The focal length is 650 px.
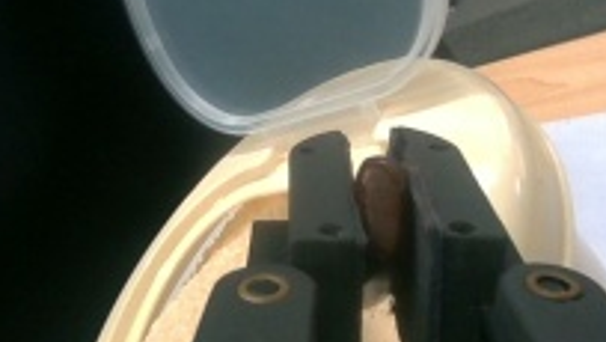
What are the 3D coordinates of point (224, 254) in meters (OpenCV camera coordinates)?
(-0.034, 0.036, 0.281)

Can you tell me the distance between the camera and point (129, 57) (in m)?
1.33

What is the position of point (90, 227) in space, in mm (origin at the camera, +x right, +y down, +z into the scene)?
(-408, 108, 1249)

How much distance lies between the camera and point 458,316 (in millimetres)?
79

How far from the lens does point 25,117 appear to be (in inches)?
46.58

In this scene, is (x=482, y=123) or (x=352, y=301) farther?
(x=482, y=123)

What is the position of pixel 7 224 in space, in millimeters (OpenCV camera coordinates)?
(-522, 94, 1148)

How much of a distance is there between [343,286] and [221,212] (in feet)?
0.69

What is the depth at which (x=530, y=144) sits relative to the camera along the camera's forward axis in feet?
0.60

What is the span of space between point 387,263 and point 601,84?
0.38m

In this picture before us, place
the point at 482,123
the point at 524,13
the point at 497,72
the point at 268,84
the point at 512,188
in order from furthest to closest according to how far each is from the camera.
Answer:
the point at 524,13 → the point at 497,72 → the point at 268,84 → the point at 482,123 → the point at 512,188

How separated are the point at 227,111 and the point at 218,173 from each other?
0.097 ft

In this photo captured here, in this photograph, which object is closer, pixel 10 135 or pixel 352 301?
pixel 352 301

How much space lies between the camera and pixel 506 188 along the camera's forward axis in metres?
0.17

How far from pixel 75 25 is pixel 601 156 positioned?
3.700 ft

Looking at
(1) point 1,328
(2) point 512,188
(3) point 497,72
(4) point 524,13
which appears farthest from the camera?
(4) point 524,13

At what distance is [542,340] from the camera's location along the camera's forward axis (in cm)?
6.2

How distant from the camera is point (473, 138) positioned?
0.19 m

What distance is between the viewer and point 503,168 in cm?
17.6

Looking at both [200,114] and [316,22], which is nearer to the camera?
[316,22]

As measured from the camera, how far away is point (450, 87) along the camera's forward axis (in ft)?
0.69

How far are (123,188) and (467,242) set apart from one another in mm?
1284

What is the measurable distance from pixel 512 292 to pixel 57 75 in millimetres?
1272
